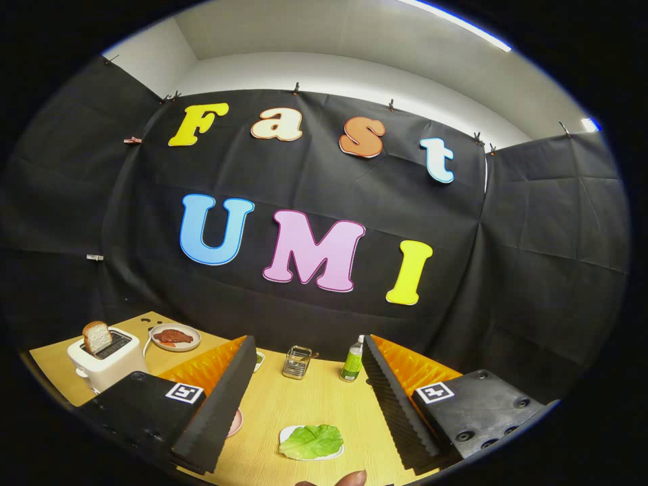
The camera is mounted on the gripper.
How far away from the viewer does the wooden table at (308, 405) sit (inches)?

18.5

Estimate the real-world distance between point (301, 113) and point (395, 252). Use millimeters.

842

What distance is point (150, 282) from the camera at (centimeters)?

80.9

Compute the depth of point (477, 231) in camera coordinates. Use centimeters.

89.6

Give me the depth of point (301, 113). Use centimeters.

87.6

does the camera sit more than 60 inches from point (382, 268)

No

